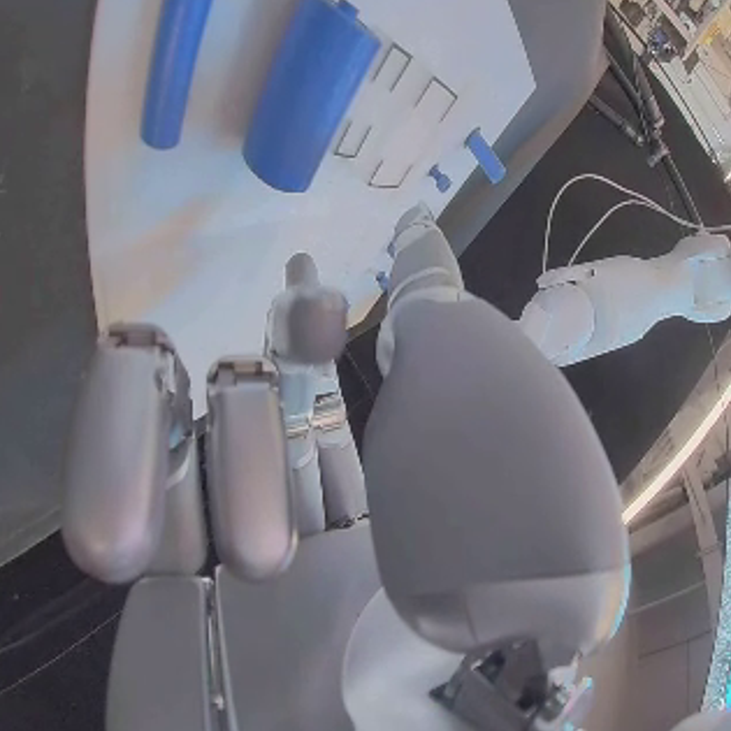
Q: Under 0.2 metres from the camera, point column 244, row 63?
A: Yes
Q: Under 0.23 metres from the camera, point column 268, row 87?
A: Yes
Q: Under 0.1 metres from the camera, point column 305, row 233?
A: No
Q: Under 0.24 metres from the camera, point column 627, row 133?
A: No
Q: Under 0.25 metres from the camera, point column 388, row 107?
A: Yes
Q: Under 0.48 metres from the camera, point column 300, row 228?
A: Yes
